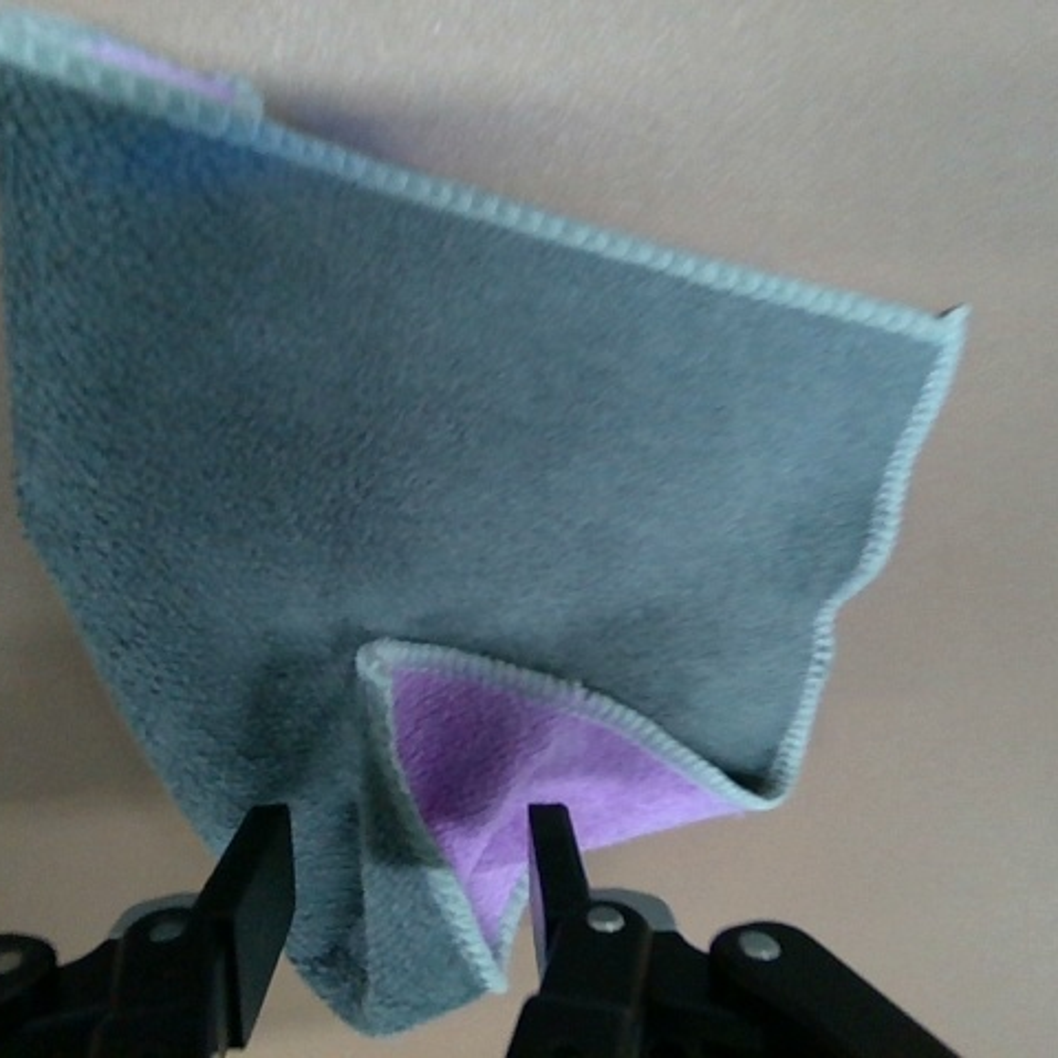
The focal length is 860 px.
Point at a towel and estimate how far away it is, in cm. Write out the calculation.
Pixel: (450, 505)
Endpoints: (17, 461), (811, 720)
Span in pixels = sqrt((811 - 17)^2 + (720 - 461)^2) = 835 px
True span ≈ 17.9 cm
Distance = focal length * true span / span in pixels = 860 * 17.9 / 835 = 18.4 cm
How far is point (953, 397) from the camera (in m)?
0.18
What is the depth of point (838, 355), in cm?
17.3
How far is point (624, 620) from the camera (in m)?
0.18
